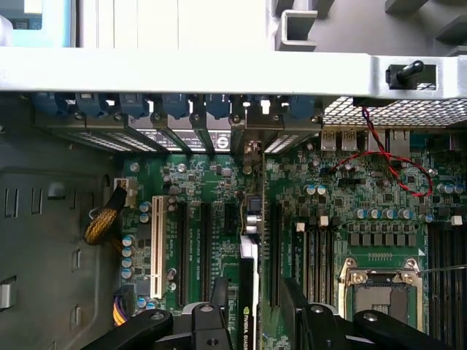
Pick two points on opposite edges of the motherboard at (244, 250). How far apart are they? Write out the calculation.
Physical size ≈ 29.7 cm
Endpoints: (121, 259), (455, 235)
Size in pixels = √((455 − 121)² + (259 − 235)²) = 335 px
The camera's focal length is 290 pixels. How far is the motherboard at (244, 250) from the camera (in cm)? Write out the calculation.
Depth = focal length × physical size / size in pixels = 290 × 29.7 / 335 = 25.7 cm
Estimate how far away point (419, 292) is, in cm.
25.6
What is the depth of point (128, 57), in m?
0.11
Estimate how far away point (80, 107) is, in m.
0.14
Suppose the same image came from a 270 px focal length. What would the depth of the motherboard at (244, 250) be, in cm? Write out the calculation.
Depth = focal length × physical size / size in pixels = 270 × 29.7 / 335 = 23.9 cm
